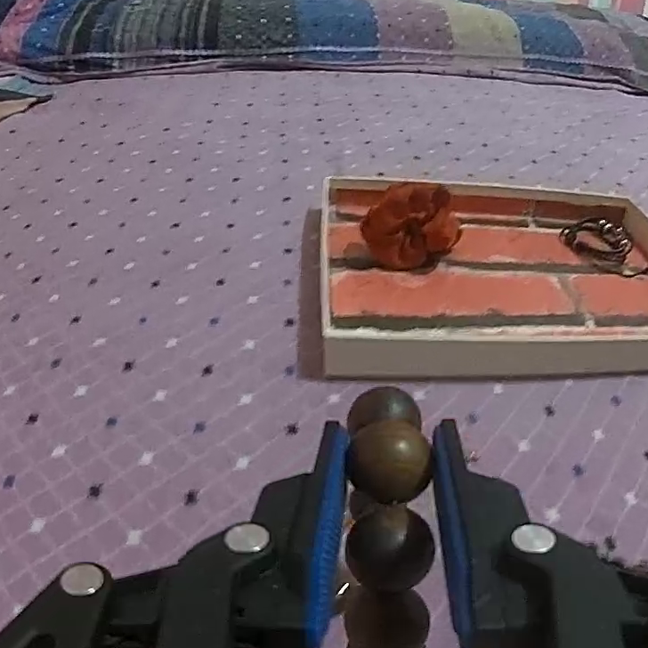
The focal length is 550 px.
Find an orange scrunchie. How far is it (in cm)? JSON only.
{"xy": [408, 227], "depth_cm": 45.0}
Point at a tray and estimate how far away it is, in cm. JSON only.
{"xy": [511, 303], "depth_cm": 43.8}
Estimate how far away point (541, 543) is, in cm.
7.1
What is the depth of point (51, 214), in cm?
49.0
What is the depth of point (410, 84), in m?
1.01
